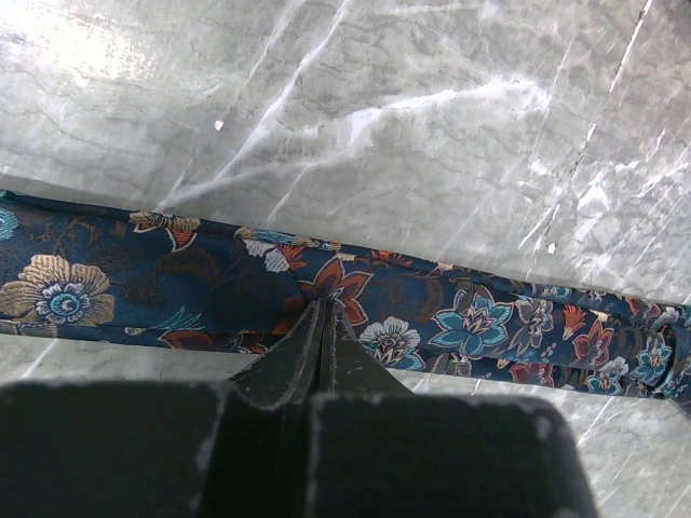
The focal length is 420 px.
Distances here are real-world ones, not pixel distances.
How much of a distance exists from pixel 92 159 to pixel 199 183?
1.11 inches

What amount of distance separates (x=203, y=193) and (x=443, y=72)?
3.75 inches

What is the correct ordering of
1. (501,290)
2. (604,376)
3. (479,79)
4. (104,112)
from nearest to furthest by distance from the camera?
(104,112), (479,79), (501,290), (604,376)

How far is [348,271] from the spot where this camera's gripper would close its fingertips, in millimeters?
16

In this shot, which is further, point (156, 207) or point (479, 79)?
point (479, 79)

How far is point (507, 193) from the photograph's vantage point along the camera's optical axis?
0.184 m

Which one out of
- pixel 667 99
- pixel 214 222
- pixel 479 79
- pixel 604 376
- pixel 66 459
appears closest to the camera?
pixel 66 459

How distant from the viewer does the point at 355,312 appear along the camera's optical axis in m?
0.155

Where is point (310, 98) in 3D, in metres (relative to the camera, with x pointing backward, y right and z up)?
(-0.134, -0.011, 0.052)

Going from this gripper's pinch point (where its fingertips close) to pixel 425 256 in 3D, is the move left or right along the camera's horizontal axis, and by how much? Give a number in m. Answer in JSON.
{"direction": "right", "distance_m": 0.039}

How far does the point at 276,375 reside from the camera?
84 mm

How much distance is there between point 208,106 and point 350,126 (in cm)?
4.6

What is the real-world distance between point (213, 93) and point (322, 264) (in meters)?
0.063

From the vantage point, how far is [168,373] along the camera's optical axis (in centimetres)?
13.9

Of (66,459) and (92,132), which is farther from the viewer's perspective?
(92,132)

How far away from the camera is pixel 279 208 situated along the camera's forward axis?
5.51 inches

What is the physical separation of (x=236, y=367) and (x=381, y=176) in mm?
86

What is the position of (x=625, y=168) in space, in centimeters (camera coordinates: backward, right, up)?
(-21.5, 14.5, 4.8)

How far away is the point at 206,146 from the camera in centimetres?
12.5

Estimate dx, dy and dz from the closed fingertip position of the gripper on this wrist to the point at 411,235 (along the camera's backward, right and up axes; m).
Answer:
(-0.018, 0.033, 0.028)

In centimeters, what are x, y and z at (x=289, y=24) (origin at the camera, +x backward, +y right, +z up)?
(-12.5, -1.6, 7.1)

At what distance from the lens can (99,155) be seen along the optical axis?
0.113 metres

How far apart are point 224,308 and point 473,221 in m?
0.108

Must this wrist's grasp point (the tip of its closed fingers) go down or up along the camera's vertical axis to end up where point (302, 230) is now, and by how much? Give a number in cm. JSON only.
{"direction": "up", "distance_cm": 2.8}

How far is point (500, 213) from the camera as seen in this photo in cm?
18.5

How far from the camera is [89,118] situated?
11.0 centimetres

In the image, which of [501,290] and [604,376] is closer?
[501,290]
